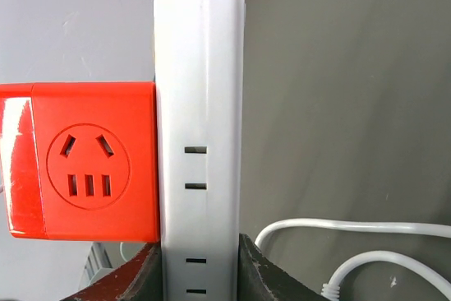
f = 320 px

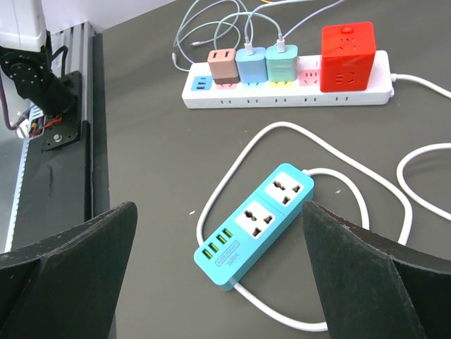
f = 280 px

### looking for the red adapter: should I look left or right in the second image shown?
right

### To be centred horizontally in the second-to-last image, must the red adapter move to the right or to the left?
right

